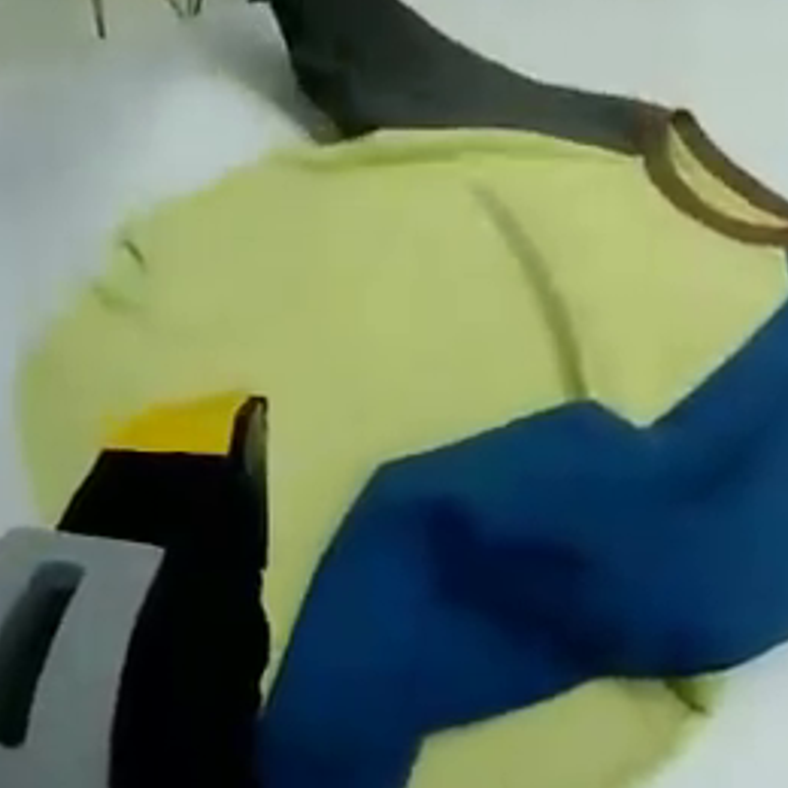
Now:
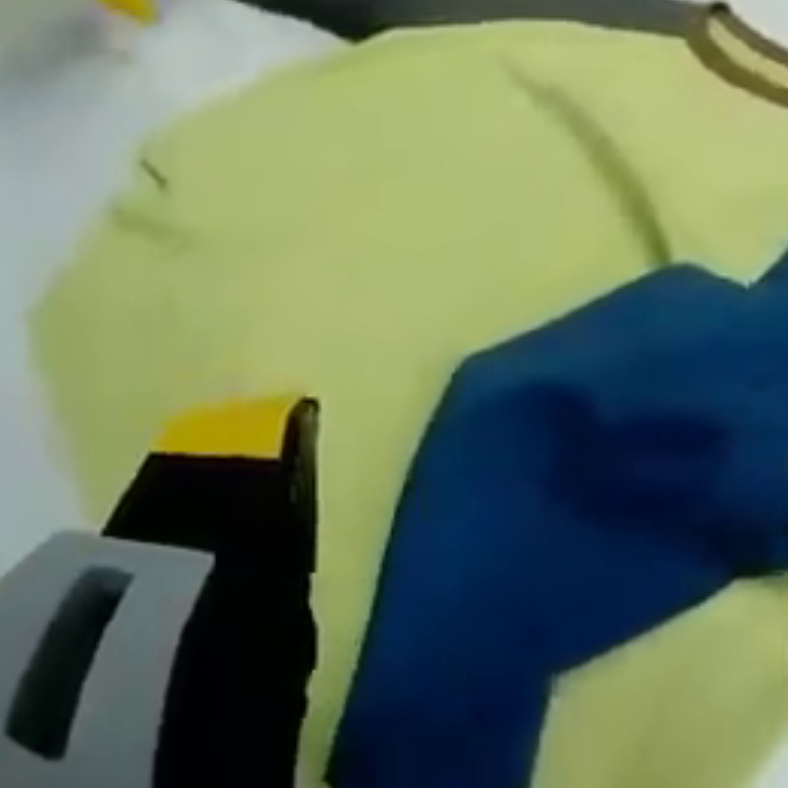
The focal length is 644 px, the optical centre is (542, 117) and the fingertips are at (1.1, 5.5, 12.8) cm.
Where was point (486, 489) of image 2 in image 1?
[385, 578]
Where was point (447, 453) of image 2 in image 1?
[358, 542]
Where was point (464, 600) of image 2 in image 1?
[357, 666]
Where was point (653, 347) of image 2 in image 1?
[540, 477]
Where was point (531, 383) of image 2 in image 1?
[431, 495]
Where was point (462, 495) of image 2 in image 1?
[365, 581]
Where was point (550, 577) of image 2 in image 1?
[430, 657]
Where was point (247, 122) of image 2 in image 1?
[222, 210]
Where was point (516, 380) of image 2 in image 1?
[420, 491]
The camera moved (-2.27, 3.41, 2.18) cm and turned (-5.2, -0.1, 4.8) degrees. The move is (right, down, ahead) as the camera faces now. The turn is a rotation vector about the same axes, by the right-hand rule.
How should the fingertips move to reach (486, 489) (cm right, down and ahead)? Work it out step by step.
In image 1: (385, 578)
Lens distortion: too large to triangulate
Estimated depth ≈ 15.4 cm
Right of the camera ≈ -1.5 cm
Down from the camera ≈ 10.1 cm
From the fingertips = (right, down, depth) - fingertips = (-1.5, 10.1, 15.4) - (1.1, 5.5, 12.8) = (-2.6, 4.6, 2.6) cm
Would the fingertips close on that exact spot? no
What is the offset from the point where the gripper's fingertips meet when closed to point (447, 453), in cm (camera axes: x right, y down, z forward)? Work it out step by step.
In image 1: (358, 542)
Lens distortion: too large to triangulate
Estimated depth ≈ 16.0 cm
Right of the camera ≈ -2.6 cm
Down from the camera ≈ 9.3 cm
From the fingertips = (right, down, depth) - fingertips = (-2.6, 9.3, 16.0) - (1.1, 5.5, 12.8) = (-3.7, 3.8, 3.2) cm
Would the fingertips close on that exact spot? no
